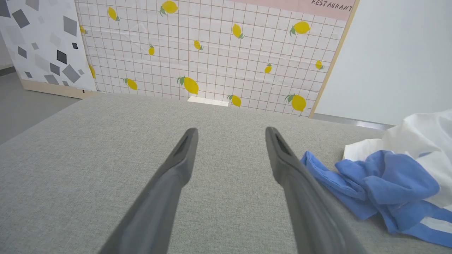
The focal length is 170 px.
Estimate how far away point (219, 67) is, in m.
0.864
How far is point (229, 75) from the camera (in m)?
0.877
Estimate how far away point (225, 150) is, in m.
0.283
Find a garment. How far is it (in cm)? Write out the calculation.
Location: (383, 184)
Edges: (373, 214), (388, 151)
Size in pixels = sqrt((388 - 373)^2 + (214 - 151)^2) = 65 px
True size: about 7.9 cm
Distance = focal length * true size / size in pixels = 170 * 7.9 / 65 = 20.7 cm
